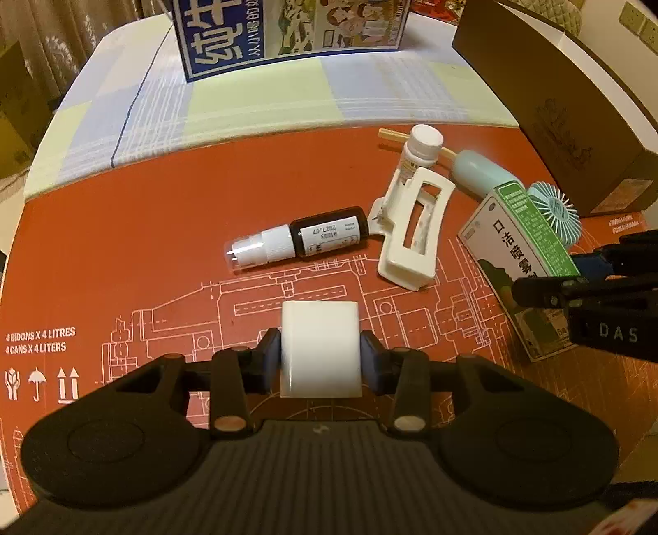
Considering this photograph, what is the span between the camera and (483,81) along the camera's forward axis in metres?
0.33

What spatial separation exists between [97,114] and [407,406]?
0.39m

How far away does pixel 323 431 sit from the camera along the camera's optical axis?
59 mm

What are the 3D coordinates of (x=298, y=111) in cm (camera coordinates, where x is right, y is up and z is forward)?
(-2.1, 13.9, 26.1)

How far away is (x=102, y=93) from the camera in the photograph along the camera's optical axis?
0.893ft

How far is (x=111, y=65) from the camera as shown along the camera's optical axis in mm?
304

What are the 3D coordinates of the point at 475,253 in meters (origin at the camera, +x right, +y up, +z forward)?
(0.111, 0.006, 0.200)

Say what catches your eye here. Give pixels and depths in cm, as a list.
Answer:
- red cardboard sheet (123, 230): 19.8 cm
- small white block (320, 348): 13.4 cm

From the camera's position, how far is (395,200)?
0.19m

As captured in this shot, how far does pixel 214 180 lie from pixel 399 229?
0.466ft

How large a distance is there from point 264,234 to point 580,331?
17.8 centimetres

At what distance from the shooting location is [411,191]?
0.20 m

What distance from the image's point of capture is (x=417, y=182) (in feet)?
0.66

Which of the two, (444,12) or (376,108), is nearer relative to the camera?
(376,108)

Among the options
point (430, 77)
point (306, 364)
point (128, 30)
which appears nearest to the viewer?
point (306, 364)

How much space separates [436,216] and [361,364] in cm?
10.9

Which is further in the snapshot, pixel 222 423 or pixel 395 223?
pixel 395 223

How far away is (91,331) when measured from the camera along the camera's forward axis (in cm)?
16.3
